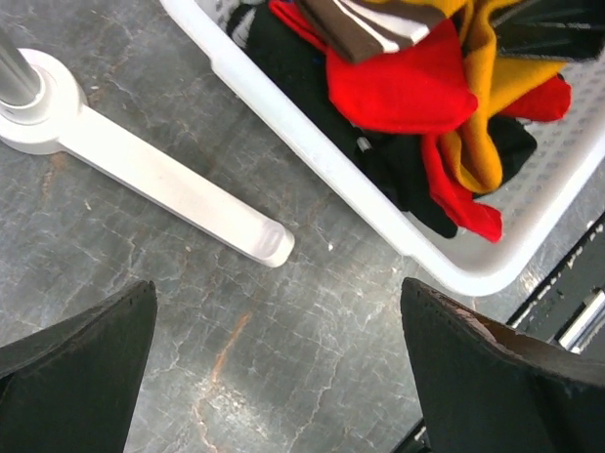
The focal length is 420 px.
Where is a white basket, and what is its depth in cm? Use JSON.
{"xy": [475, 266], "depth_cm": 24.0}
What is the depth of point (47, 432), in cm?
7.9
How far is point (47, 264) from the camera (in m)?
0.27
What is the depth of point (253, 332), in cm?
30.9
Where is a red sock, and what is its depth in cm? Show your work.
Pixel: (475, 217)
Endpoints: (422, 151), (496, 242)
Apparent span = √((496 − 422)² + (242 − 151)²) = 117 px
Real span ≈ 7.0 cm
Depth = focal length × real span / apparent span = 420 × 7.0 / 117 = 25.1 cm
